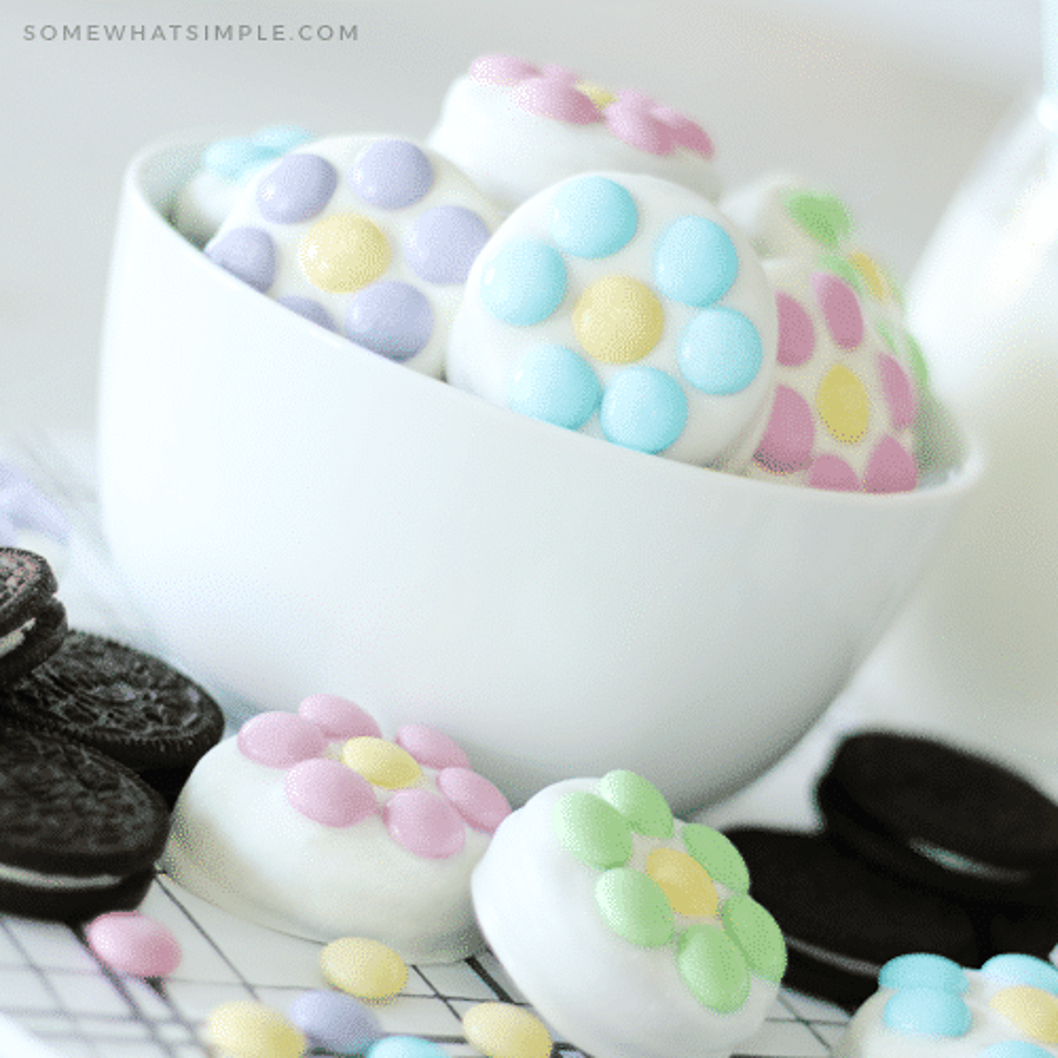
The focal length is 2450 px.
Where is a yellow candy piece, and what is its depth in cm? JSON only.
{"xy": [343, 252], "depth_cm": 37.8}
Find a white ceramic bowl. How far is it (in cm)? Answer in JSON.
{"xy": [466, 542], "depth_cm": 37.3}
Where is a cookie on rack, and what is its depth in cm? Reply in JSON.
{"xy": [337, 830], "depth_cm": 35.4}
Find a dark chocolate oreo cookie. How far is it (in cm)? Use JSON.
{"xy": [949, 822], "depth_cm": 42.0}
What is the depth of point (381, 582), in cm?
37.8
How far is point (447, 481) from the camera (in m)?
0.369
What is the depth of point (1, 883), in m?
0.329
